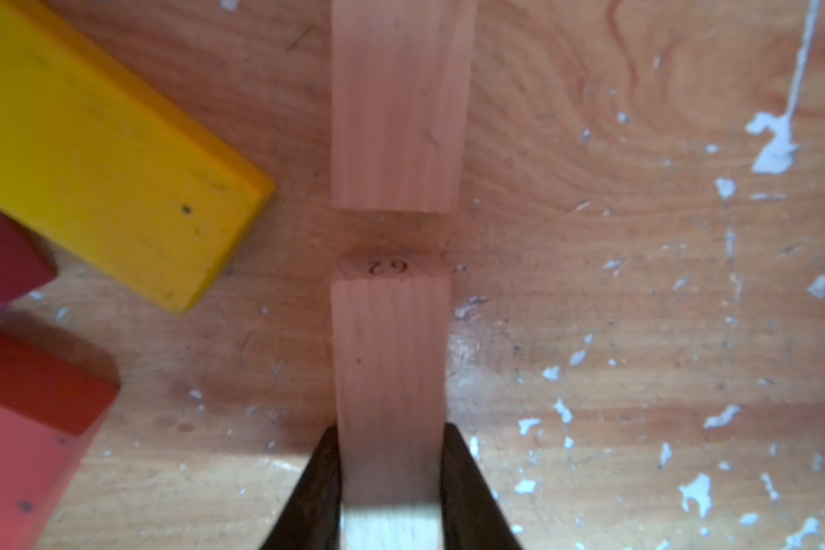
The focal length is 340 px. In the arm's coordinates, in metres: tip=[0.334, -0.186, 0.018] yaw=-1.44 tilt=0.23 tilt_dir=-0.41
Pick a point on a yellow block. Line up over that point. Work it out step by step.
Yellow block: pixel (67, 127)
Where the gripper would land: (390, 442)
Error right in the image ≈ -0.055 m
Error up in the image ≈ 0.078 m
Image right, in the arm's axes = (cos(yaw), sin(yaw)) = (cos(-1.44), sin(-1.44)) = (0.130, -0.991)
Image up, in the arm's axes = (-sin(yaw), cos(yaw)) = (0.991, 0.130)
Move = error right × image right + error up × image up = -0.055 × (0.130, -0.991) + 0.078 × (0.991, 0.130) = (0.070, 0.065) m
New position = tip + move = (0.334, -0.186) + (0.070, 0.065) = (0.404, -0.121) m
Distance to move = √(0.070² + 0.065²) = 0.096 m
Lined up before the move (within 0.02 m)? 0.096 ≥ 0.02, so no
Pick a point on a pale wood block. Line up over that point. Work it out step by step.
Pale wood block: pixel (390, 355)
Where the gripper would land: (390, 442)
Error right in the image ≈ -0.002 m
Error up in the image ≈ 0.034 m
Image right, in the arm's axes = (cos(yaw), sin(yaw)) = (cos(-1.44), sin(-1.44)) = (0.130, -0.991)
Image up, in the arm's axes = (-sin(yaw), cos(yaw)) = (0.991, 0.130)
Move = error right × image right + error up × image up = -0.002 × (0.130, -0.991) + 0.034 × (0.991, 0.130) = (0.033, 0.006) m
New position = tip + move = (0.334, -0.186) + (0.033, 0.006) = (0.367, -0.180) m
Distance to move = √(0.033² + 0.006²) = 0.034 m
Lined up before the move (within 0.02 m)? 0.034 ≥ 0.02, so no
